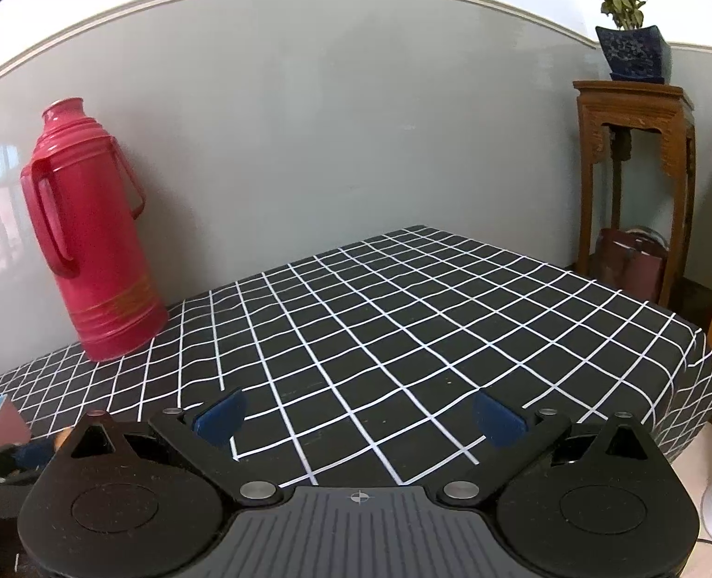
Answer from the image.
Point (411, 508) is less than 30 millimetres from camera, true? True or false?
False.
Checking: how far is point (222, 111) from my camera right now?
Looks like 474 millimetres.
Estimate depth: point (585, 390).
I'd say 210 millimetres.
